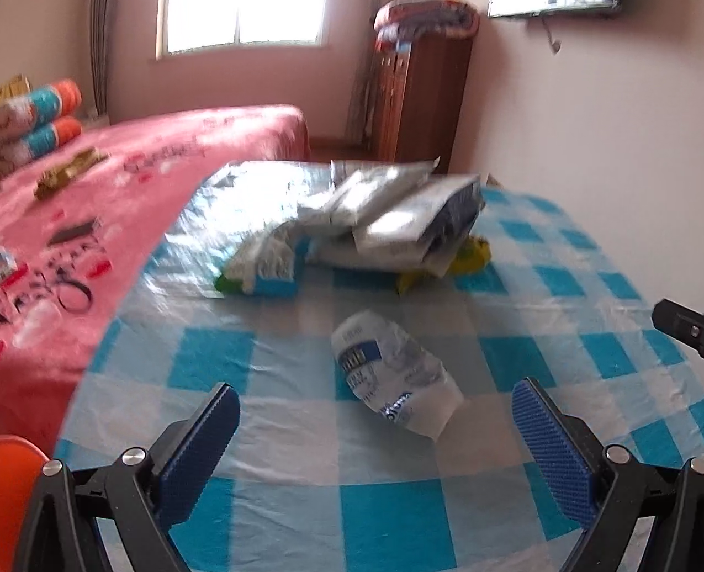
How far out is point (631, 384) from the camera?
21.8 centimetres

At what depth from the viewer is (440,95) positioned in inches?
57.45

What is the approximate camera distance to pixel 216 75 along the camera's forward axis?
2.177 metres

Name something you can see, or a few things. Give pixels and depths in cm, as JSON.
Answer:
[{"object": "yellow-green packet", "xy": [471, 254], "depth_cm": 25.4}]

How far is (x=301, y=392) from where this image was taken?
0.667 feet

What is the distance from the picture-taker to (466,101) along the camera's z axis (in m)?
1.424

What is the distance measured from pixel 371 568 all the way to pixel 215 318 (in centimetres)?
20.0

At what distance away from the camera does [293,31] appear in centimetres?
210.0

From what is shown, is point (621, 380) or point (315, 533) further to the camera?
point (621, 380)

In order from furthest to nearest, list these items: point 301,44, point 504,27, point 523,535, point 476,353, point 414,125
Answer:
point 301,44, point 414,125, point 504,27, point 476,353, point 523,535

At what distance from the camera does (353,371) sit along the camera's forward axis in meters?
0.196

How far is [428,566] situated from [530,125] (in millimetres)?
1209

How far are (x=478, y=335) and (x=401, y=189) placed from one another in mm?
136

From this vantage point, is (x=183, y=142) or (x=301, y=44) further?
(x=301, y=44)

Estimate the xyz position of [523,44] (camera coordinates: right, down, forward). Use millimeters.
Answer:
(606, -892, 885)

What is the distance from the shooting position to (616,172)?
594mm

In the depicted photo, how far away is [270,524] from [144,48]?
3223mm

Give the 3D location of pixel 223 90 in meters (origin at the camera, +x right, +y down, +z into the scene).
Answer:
(-1.057, -1.568, 2.261)
